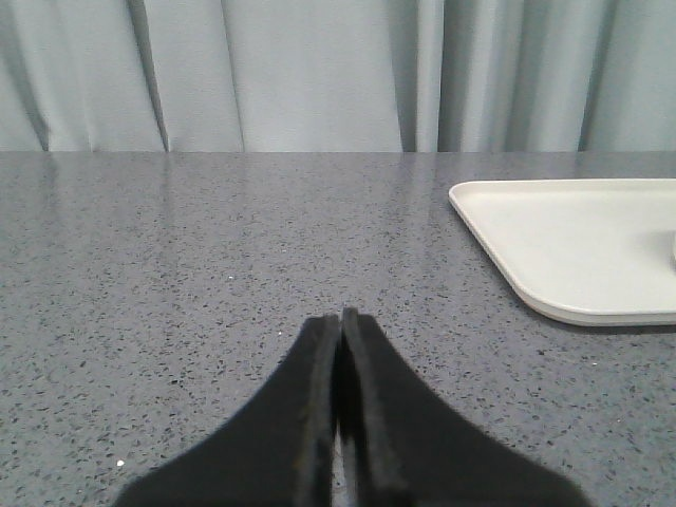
- Compute the depth of the spot at x=465, y=244 in camera coordinates. Give it in millimeters.
- 375 millimetres
- Work out how far the spot at x=634, y=306 is from the camera's viewpoint. Give it in millimeters.
- 297 millimetres
- How far apart are the spot at x=465, y=244 and the spot at x=597, y=435 in real space, point to point in millimeters?
- 181 millimetres
